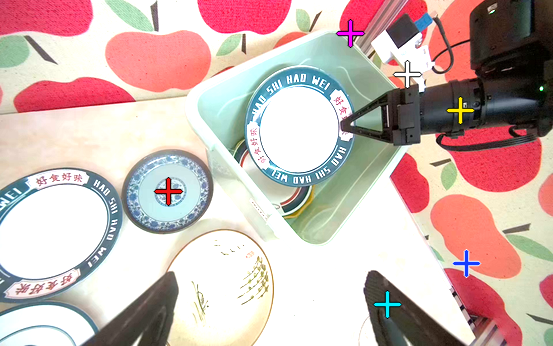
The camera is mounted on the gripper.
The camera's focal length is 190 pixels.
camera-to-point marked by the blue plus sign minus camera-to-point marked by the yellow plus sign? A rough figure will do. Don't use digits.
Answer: twenty-six centimetres
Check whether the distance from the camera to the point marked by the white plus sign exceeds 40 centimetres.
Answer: no
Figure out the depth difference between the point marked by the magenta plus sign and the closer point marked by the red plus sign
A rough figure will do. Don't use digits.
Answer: seventeen centimetres
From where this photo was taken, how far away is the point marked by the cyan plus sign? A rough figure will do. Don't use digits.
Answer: eight centimetres
